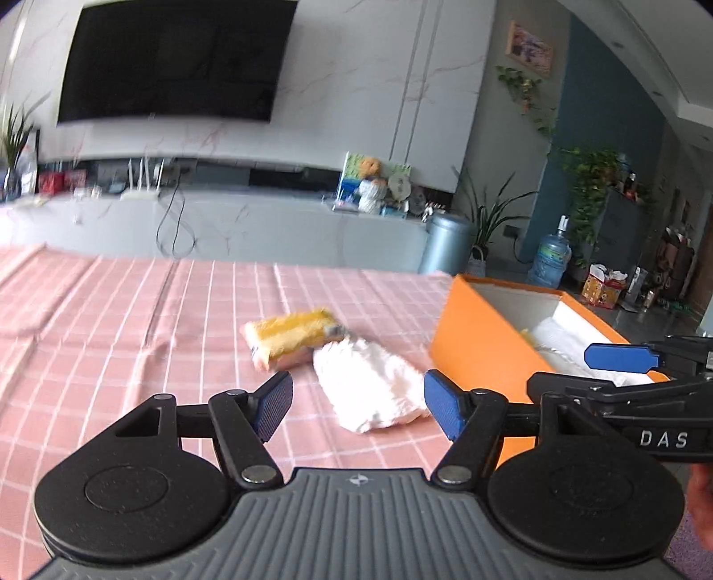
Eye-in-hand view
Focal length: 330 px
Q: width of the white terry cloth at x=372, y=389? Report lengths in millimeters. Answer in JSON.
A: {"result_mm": 103}
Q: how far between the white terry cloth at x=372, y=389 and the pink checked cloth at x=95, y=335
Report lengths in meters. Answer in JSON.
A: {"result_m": 0.337}
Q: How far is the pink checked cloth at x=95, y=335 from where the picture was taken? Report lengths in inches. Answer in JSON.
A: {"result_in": 12.1}
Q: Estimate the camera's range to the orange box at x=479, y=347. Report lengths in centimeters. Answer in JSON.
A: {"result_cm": 32.6}
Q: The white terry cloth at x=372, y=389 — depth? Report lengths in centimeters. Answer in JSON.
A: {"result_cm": 31.5}
